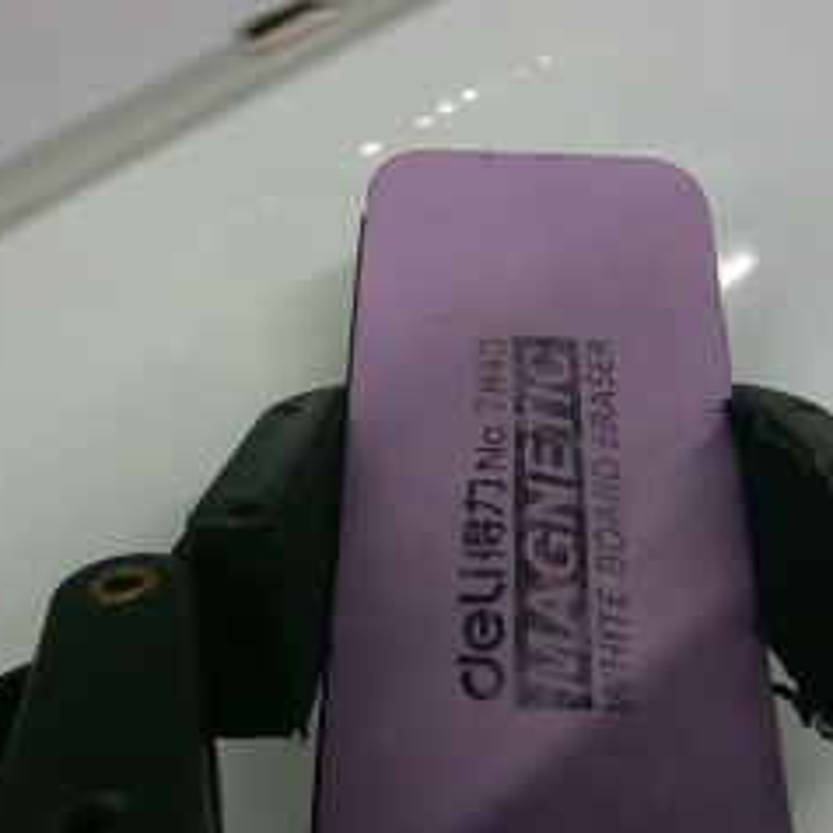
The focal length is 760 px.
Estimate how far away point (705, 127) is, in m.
0.151
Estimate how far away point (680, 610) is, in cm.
8.0
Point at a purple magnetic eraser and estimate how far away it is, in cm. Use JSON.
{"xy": [551, 708], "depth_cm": 7.6}
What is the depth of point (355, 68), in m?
0.165
